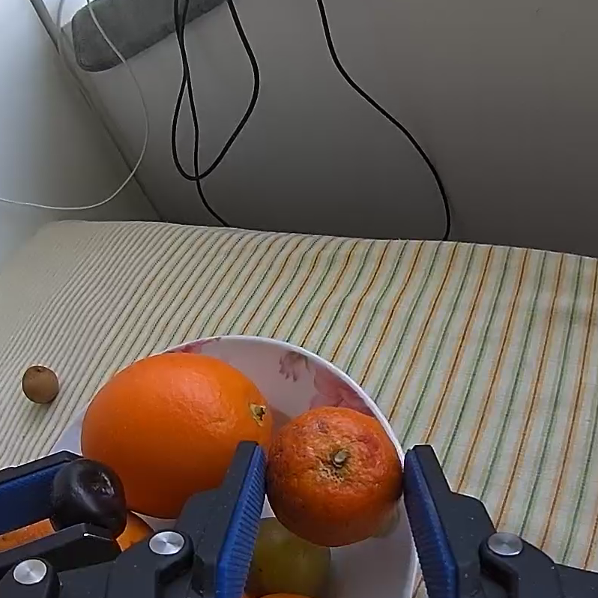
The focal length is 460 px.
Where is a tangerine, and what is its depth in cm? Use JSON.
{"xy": [334, 488], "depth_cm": 10.9}
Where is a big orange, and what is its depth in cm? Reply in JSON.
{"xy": [169, 432], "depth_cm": 14.5}
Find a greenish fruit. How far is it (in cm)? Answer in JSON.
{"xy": [293, 563], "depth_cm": 13.5}
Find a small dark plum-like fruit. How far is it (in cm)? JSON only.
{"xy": [88, 488], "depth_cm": 10.1}
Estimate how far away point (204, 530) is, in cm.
8.4
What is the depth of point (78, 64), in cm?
40.7
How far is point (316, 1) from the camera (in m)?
0.275
